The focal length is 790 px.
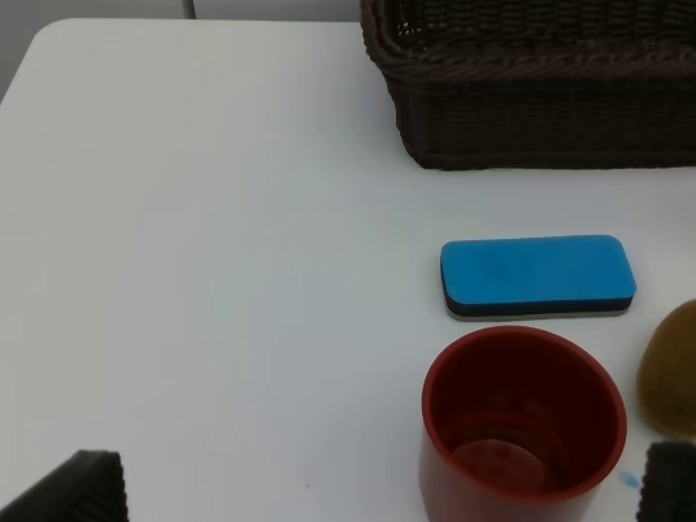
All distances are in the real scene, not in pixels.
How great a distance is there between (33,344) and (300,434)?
0.17 metres

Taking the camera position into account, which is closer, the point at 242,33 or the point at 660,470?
the point at 660,470

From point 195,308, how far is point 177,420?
7.7 cm

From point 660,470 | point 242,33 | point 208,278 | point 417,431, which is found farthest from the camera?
point 242,33

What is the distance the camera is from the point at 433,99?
0.50 metres

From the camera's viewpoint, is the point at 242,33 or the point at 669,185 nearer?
the point at 669,185

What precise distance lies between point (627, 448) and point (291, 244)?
237 millimetres

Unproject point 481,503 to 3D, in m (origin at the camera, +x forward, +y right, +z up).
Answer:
(0.328, 0.055, -0.101)

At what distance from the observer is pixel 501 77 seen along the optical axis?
1.577ft

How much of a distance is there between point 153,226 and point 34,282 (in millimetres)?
82

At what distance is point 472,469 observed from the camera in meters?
0.40

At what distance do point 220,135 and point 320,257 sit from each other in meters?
0.15

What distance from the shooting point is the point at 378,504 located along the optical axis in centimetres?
40.1

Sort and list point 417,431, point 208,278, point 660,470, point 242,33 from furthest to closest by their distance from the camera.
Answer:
point 242,33 > point 208,278 > point 417,431 > point 660,470

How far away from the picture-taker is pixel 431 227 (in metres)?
0.53

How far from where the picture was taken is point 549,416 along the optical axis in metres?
0.39

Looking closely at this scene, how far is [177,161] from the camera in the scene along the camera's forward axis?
1.881ft

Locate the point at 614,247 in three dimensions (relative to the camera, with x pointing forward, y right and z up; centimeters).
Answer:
(49.2, 16.6, 0.8)

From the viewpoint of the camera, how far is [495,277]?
477 mm

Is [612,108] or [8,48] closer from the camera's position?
[612,108]

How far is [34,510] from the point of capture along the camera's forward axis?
97 millimetres

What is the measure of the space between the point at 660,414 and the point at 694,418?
0.02m

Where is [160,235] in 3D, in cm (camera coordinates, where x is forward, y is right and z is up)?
(52.2, -12.4, 1.7)
